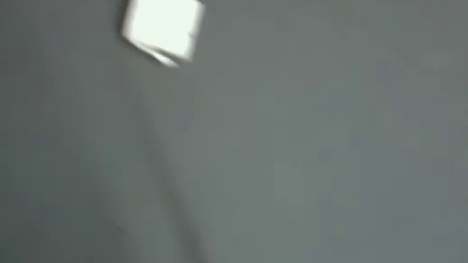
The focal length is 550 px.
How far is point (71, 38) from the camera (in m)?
0.21
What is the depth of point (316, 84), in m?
0.25
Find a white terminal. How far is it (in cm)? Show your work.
Pixel: (164, 18)
Edge pixels: (125, 10), (199, 29)
Size in pixels = sqrt((199 - 125)^2 + (29 - 10)^2) = 76 px
Actual size ≈ 2.9 cm
Depth = focal length * actual size / size in pixels = 550 * 2.9 / 76 = 21.0 cm
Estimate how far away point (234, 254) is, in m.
0.25
